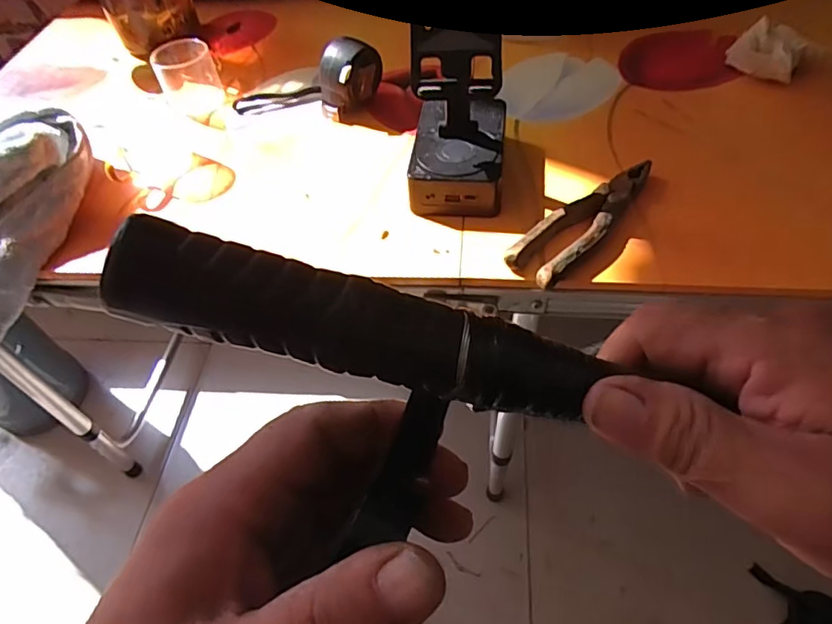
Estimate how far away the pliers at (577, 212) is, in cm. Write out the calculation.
Edge pixels: (520, 274), (648, 159)
Physical size parallel to the image plane ≈ 13.6 cm
Size in the image = √((648 - 520)² + (274 - 159)²) = 172 px
Focal length ≈ 550 px
Distance from the camera = focal length · physical size / size in the image = 550 · 13.6 / 172 = 43.5 cm
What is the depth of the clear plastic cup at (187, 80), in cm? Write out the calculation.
Edge pixels: (171, 40), (206, 122)
Physical size parallel to the image plane ≈ 9.6 cm
Size in the image = √((206 - 171)² + (122 - 40)²) = 89 px
Distance from the camera = focal length · physical size / size in the image = 550 · 9.6 / 89 = 59.3 cm
